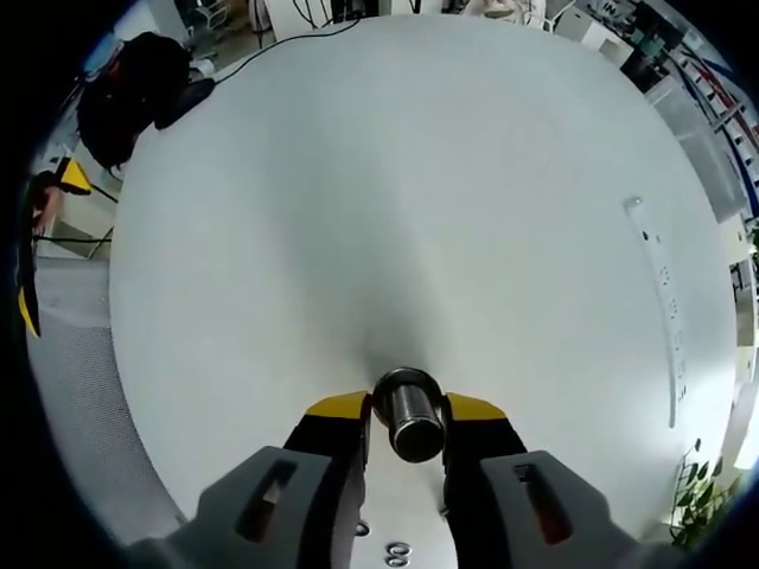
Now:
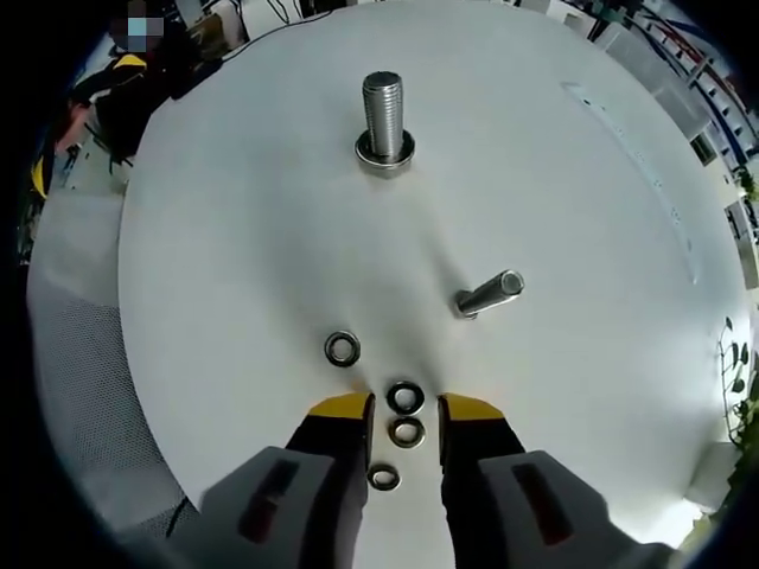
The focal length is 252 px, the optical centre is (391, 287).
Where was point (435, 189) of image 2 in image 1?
hidden
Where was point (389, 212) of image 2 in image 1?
hidden
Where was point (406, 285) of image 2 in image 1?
[412, 501]
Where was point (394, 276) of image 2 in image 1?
[404, 496]
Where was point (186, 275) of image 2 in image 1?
[203, 438]
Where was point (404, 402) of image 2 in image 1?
[399, 551]
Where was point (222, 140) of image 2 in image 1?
[205, 266]
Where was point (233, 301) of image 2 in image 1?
hidden
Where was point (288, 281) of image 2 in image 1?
hidden
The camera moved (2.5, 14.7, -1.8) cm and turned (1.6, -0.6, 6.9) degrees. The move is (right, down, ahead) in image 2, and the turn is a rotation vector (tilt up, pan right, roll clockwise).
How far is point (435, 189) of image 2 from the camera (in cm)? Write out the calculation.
Same point in image 1: hidden, so can't triangulate
Depth by eye ≈ 15.1 cm
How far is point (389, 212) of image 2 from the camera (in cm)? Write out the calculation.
Same point in image 1: hidden, so can't triangulate
Depth by eye ≈ 14.8 cm
